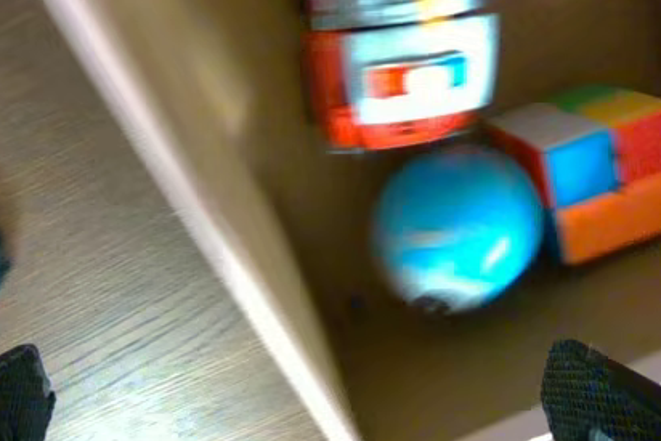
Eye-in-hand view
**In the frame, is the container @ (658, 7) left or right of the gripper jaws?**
Right.

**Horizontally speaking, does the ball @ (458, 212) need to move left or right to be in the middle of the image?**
Left.

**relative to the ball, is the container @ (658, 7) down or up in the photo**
Up.

